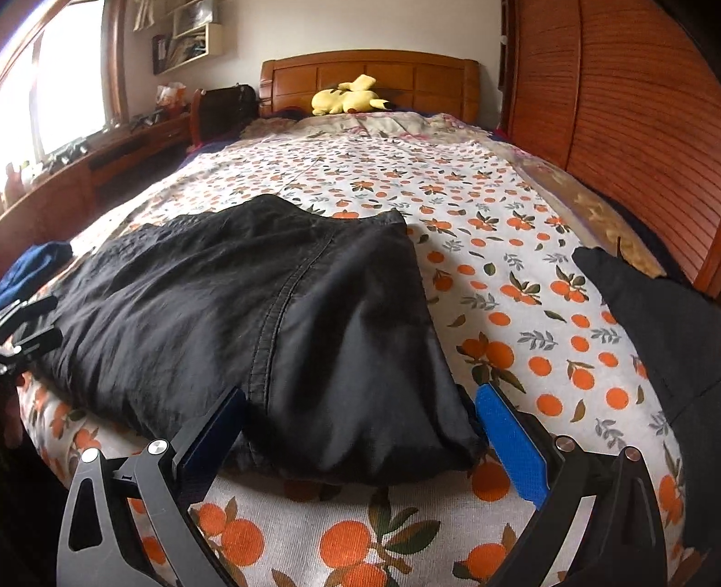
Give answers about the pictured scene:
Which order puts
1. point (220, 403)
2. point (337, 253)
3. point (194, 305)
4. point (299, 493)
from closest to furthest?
point (220, 403) → point (299, 493) → point (194, 305) → point (337, 253)

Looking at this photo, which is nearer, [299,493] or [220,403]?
[220,403]

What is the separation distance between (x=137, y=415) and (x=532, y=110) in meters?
1.562

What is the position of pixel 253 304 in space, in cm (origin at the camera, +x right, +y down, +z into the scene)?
(-6.6, 0.6, 16.7)

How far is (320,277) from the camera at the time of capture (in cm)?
19.3

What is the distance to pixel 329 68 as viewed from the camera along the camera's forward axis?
57.02 inches

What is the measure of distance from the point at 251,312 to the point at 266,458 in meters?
0.087

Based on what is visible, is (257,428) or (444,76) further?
(444,76)

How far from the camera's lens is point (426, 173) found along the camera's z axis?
62.4 centimetres

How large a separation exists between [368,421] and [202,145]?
1562mm

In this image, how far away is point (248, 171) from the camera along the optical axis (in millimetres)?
707

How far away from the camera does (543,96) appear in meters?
0.801

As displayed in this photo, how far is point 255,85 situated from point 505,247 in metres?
2.187

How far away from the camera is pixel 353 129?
1266 mm

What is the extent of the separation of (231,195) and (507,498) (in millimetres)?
668

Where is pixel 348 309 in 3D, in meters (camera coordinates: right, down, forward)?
(-0.007, 0.009, 0.163)

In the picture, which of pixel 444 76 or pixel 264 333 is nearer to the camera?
pixel 264 333

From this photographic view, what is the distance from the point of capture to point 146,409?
0.117 metres

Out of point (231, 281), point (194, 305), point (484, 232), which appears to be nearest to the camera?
point (194, 305)

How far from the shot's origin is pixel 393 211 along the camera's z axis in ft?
1.236

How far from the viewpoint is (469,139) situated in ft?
3.681

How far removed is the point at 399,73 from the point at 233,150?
1197 millimetres

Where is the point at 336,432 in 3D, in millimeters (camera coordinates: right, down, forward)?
(-10, 58, 108)
